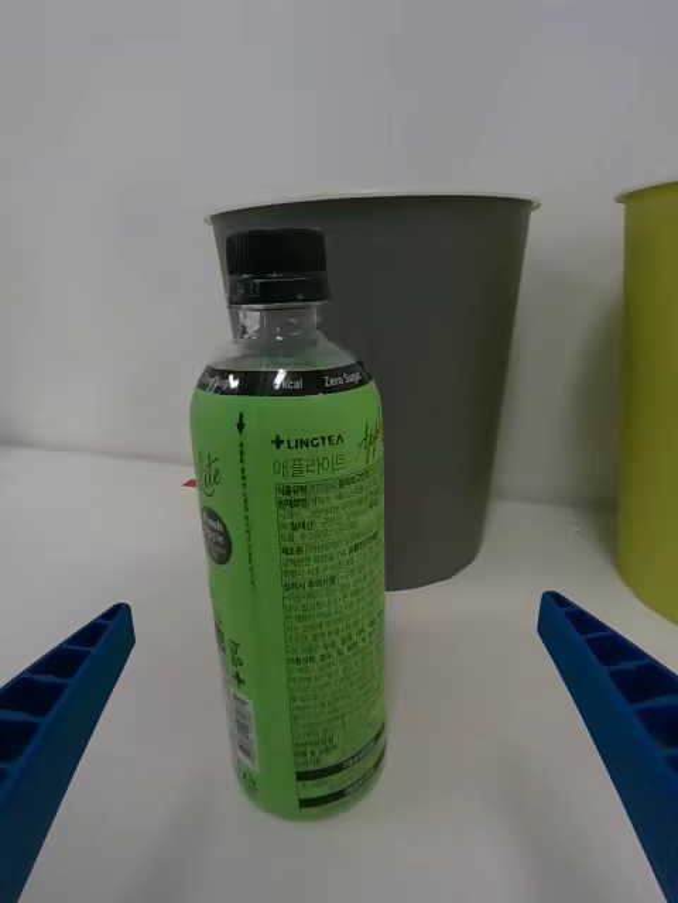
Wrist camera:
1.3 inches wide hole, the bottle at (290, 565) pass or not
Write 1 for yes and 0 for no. 0
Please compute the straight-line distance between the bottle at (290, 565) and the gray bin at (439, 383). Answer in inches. 6.7
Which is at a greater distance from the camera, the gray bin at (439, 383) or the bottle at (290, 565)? gray bin
